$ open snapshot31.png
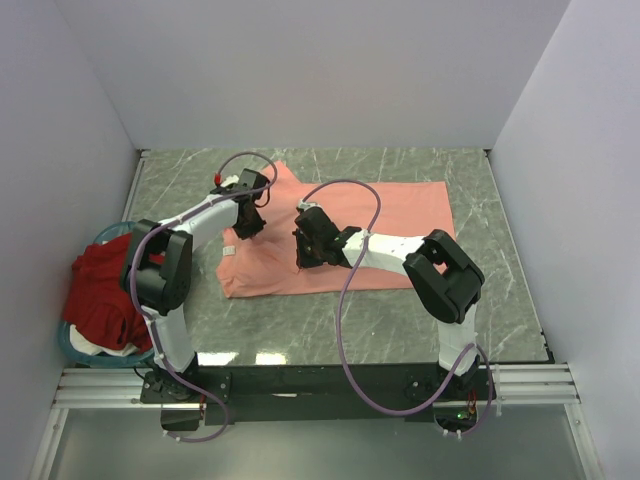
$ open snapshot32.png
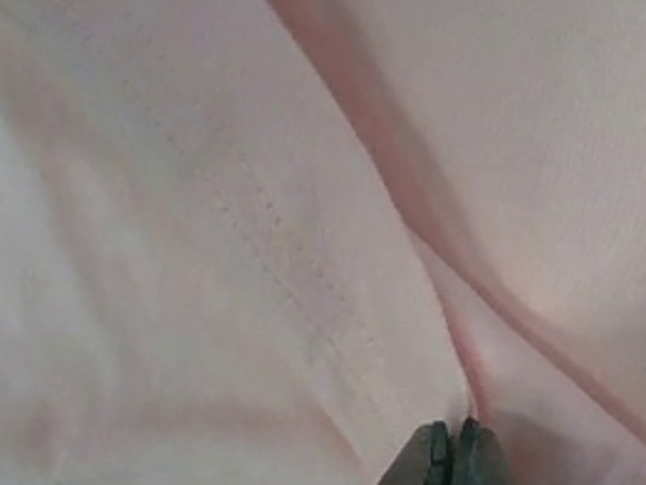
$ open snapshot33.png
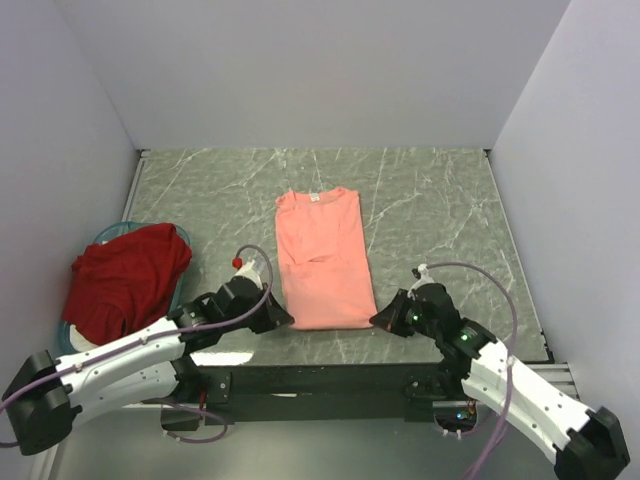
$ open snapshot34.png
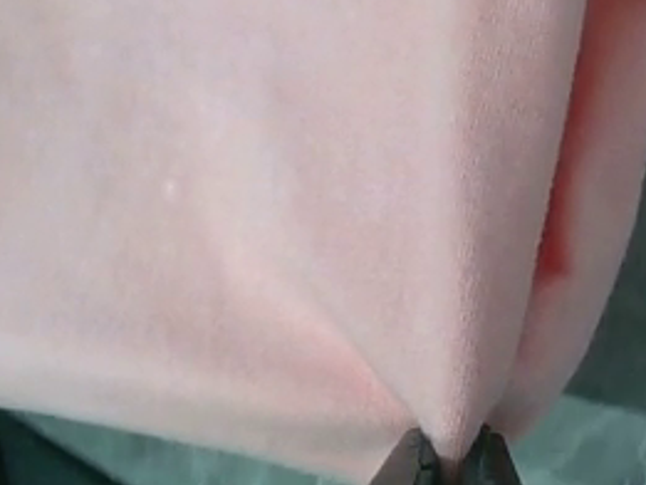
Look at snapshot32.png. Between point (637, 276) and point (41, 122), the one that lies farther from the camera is point (41, 122).
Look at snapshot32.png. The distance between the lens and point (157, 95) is 180 millimetres.
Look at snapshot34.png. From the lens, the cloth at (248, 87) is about 210 millimetres away.
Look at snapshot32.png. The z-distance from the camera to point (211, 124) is 177 millimetres.
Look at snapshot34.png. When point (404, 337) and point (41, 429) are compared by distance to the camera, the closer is point (404, 337).
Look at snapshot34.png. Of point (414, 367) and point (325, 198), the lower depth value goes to point (414, 367).
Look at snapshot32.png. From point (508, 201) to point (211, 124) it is 55 millimetres.
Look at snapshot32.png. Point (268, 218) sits 174 millimetres from the camera.
